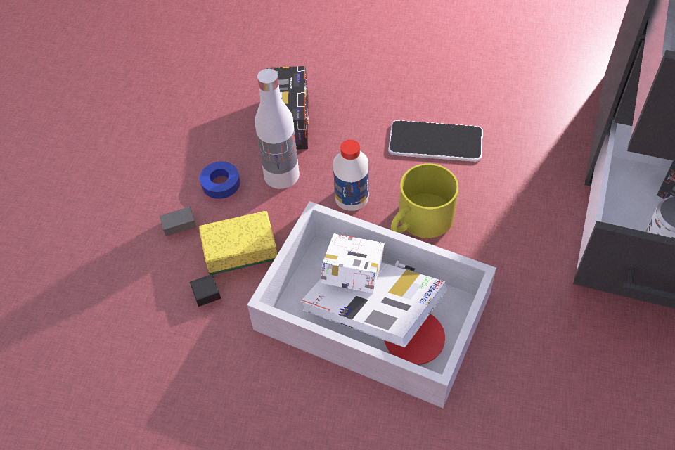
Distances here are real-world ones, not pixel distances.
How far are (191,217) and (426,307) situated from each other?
418mm

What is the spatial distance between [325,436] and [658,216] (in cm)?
55.9

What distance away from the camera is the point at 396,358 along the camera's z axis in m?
1.078

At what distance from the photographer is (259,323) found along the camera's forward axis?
3.821 ft

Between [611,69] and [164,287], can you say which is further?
[611,69]

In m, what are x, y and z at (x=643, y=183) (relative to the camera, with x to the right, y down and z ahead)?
(0.502, -0.067, 1.316)

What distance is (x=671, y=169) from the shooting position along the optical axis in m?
1.244

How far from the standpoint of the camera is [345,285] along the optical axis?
1.159 metres

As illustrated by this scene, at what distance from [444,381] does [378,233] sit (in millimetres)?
253

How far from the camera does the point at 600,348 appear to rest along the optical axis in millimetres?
1158

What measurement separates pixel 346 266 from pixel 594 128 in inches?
21.88

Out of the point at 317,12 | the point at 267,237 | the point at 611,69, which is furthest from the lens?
the point at 317,12

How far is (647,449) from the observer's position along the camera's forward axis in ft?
3.512

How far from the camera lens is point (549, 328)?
1.179m

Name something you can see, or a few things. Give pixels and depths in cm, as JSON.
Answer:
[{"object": "bottle", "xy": [351, 176], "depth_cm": 124.3}, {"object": "sponge", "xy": [238, 242], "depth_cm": 123.7}]

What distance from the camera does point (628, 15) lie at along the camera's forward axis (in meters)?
1.276

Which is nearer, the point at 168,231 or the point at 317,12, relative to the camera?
the point at 168,231

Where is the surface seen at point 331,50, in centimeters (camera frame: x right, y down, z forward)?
(-1.1, -33.5, 153.6)
